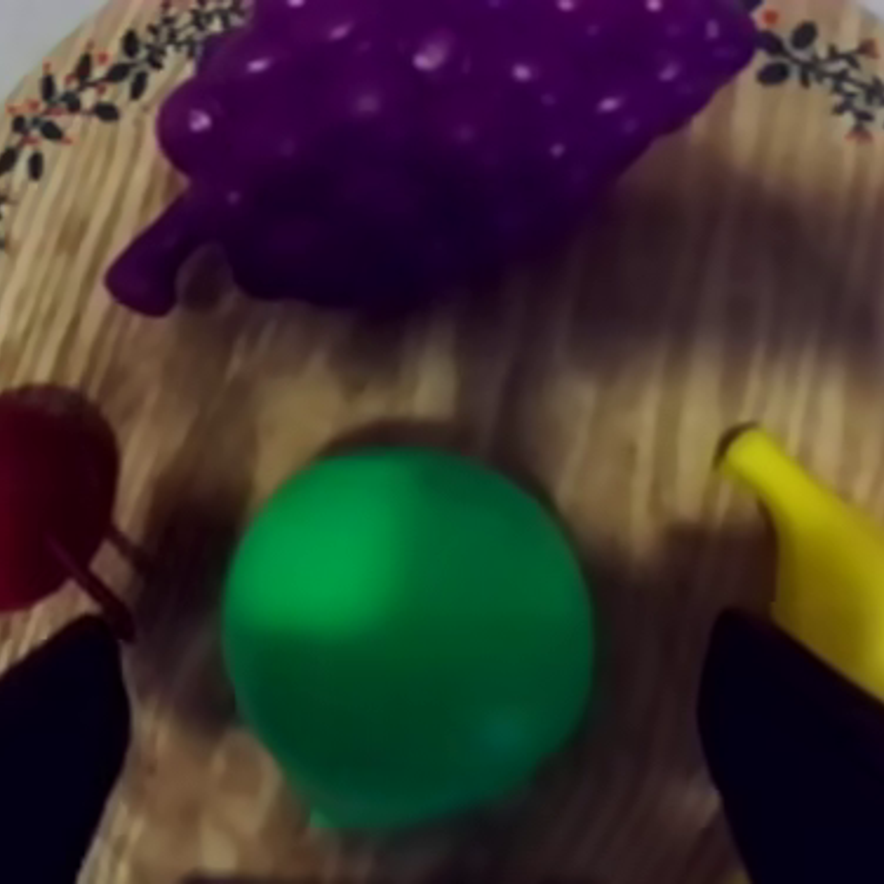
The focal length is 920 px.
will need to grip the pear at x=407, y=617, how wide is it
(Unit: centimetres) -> 6.1 centimetres
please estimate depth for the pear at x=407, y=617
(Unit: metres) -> 0.134 metres
